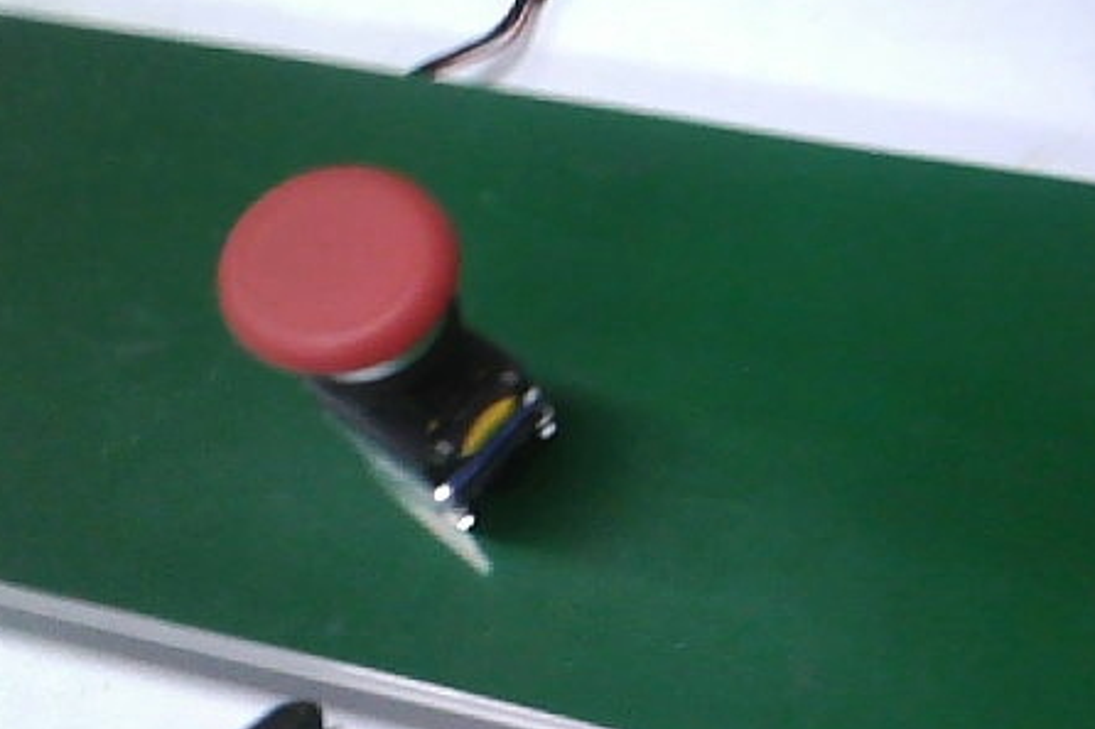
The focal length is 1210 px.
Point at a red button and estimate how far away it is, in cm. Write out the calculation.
Pixel: (340, 263)
Endpoints: (219, 271), (457, 271)
Span in the image = 457 − 219 = 238 px
Physical span ≈ 3.5 cm
Distance = focal length × physical span / span in the image = 1210 × 3.5 / 238 = 17.8 cm
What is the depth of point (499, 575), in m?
0.245
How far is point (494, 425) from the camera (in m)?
0.227
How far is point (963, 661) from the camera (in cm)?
23.3
